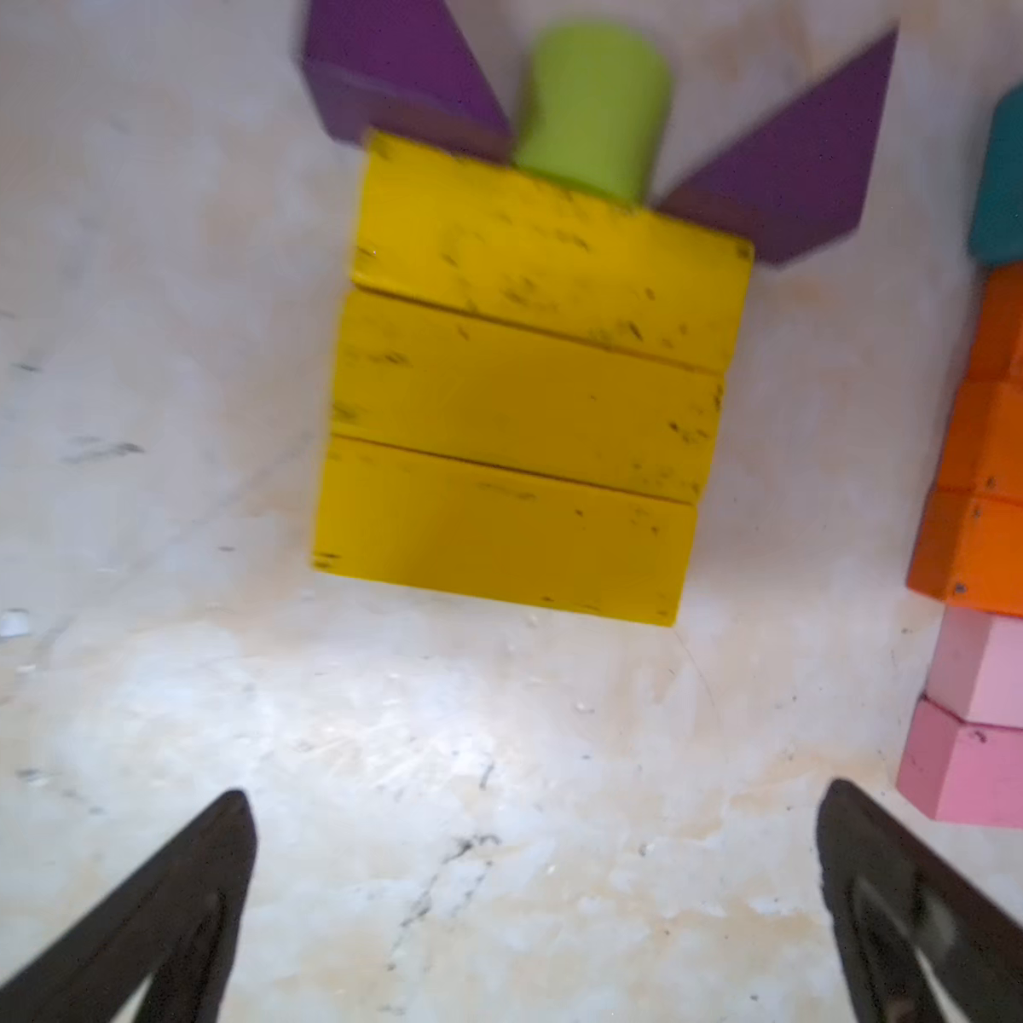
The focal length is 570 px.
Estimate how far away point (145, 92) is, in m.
0.130
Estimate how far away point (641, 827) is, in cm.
16.9
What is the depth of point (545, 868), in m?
0.165
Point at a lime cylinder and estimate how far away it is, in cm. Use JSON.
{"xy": [589, 106], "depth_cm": 13.0}
